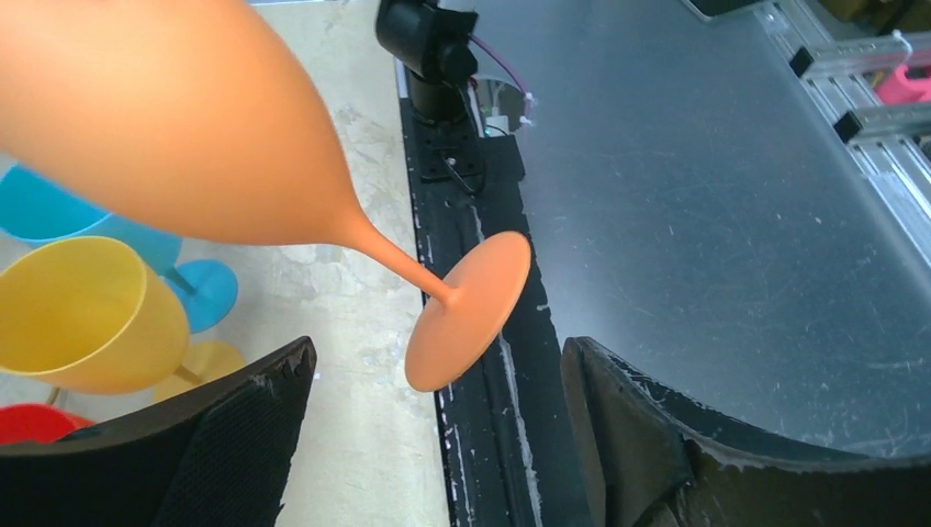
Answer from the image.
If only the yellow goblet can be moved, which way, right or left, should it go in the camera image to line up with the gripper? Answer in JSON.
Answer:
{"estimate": "right"}
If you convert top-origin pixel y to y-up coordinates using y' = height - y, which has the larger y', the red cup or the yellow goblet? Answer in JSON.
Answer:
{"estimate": "the yellow goblet"}
